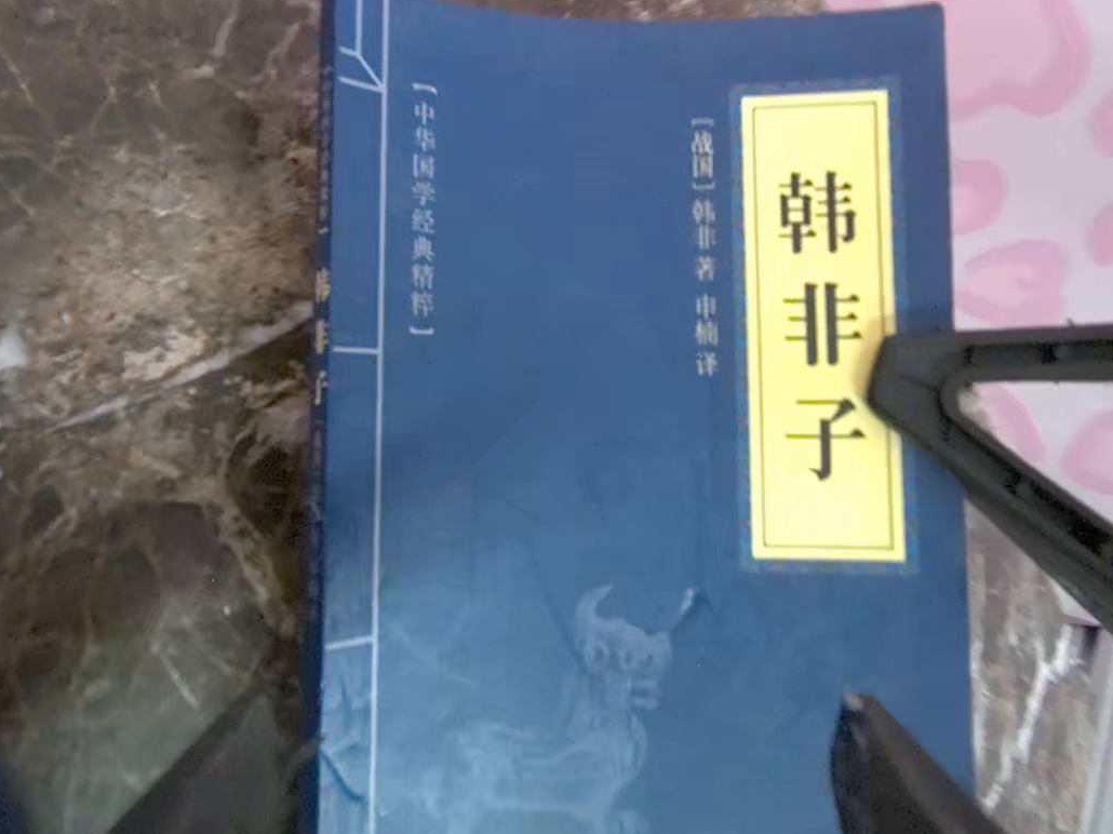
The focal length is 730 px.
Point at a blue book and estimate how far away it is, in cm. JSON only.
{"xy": [635, 543], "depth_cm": 14.4}
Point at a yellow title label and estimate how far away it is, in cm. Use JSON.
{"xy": [816, 143], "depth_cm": 15.4}
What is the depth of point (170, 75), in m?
0.151
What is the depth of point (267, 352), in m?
0.154
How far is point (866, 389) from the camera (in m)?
0.149
